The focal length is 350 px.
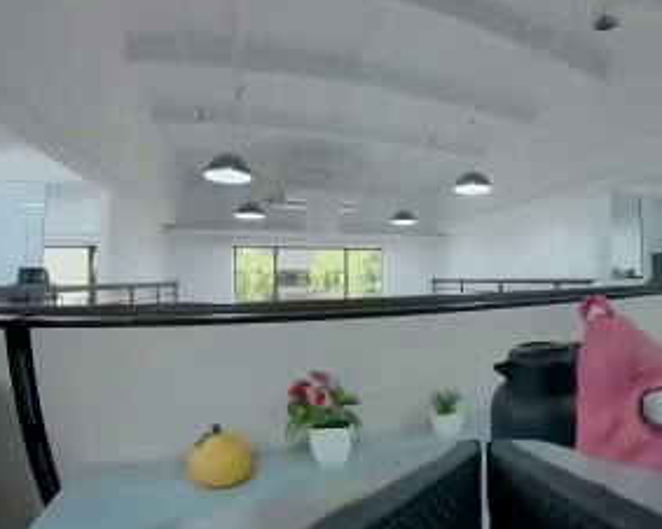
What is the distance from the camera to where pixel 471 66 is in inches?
147.82

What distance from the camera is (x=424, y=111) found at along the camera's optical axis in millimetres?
4649

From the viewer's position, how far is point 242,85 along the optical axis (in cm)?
429.5

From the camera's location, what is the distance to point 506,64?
3524 millimetres

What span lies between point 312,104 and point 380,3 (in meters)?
1.908

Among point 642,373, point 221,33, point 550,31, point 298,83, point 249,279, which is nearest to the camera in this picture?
point 642,373

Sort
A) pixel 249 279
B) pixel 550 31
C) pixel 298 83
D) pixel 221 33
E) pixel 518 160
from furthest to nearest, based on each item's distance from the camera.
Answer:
1. pixel 249 279
2. pixel 518 160
3. pixel 298 83
4. pixel 221 33
5. pixel 550 31

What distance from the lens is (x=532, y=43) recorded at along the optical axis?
293.5 cm

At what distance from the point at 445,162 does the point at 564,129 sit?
6.957 feet

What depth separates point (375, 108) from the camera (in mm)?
4757

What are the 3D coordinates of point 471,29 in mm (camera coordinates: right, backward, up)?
(1241, -3056, 2454)

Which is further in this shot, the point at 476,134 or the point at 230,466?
the point at 476,134

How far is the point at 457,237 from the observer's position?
229.50 inches

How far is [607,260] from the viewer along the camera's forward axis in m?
3.494

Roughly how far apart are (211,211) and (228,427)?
230.35 inches

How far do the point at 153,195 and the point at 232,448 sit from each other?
5.857 meters

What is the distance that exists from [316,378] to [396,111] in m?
4.854

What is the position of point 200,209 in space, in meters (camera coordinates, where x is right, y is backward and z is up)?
(-2.145, -6.053, 0.871)

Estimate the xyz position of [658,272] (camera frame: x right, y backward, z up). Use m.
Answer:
(3.330, -2.607, -0.080)

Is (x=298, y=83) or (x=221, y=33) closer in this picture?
(x=221, y=33)

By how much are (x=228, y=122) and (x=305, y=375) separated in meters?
4.992

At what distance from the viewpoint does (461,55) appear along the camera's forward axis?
3.585 meters
